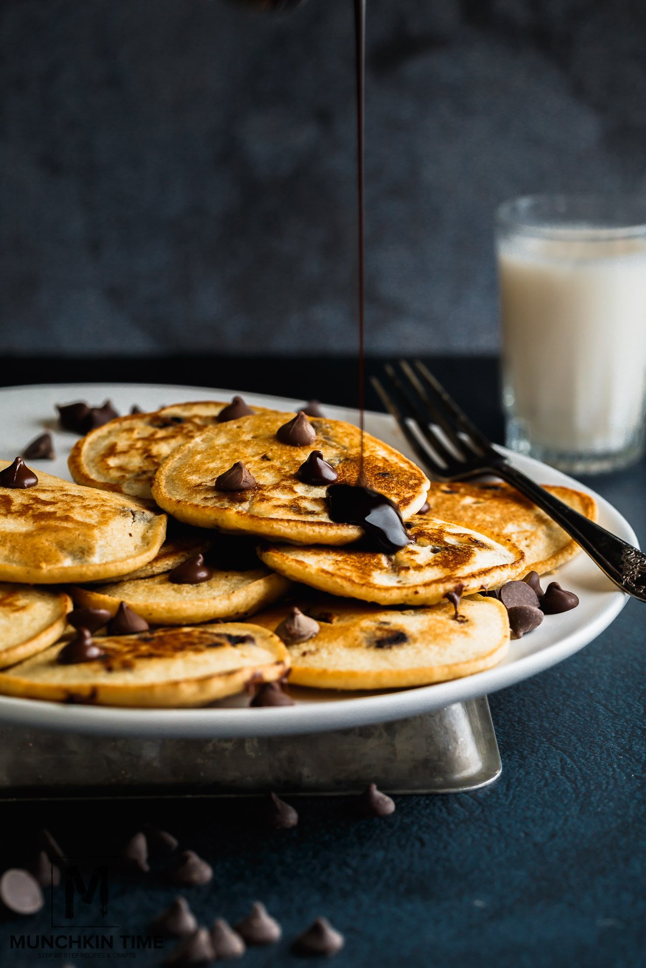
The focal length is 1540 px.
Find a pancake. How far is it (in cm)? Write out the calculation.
Position in the image: (280, 479)
Edge pixels: (154, 481), (425, 477)
Apparent span = sqrt((425 - 154)**2 + (481 - 477)**2) = 271 px
Actual span ~ 9.2 cm
Distance from the camera = focal length * actual span / apparent span = 1540 * 9.2 / 271 = 52.3 cm
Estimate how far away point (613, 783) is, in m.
0.47
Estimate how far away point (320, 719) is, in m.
0.42
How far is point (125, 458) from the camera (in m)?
0.57
